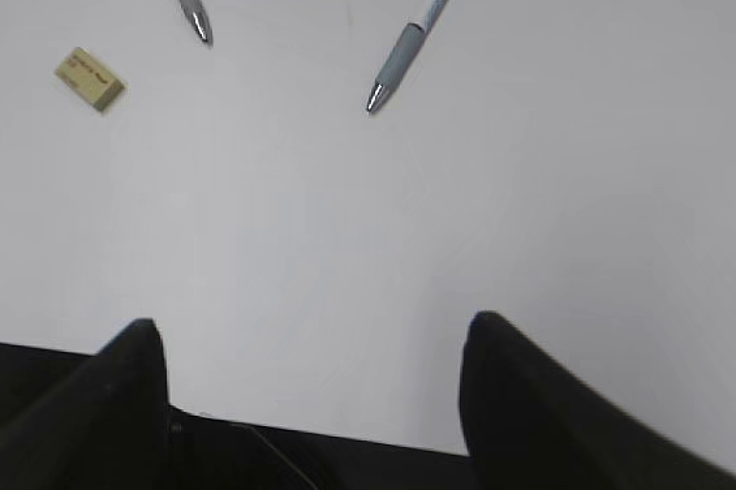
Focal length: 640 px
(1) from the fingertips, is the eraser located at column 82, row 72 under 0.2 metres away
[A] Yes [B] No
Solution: B
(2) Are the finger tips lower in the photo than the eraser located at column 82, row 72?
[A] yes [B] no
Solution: A
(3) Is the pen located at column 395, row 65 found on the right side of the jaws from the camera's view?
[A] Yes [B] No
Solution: A
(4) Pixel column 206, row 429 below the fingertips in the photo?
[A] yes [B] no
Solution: A
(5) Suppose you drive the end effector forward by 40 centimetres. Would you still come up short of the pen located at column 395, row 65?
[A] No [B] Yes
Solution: A
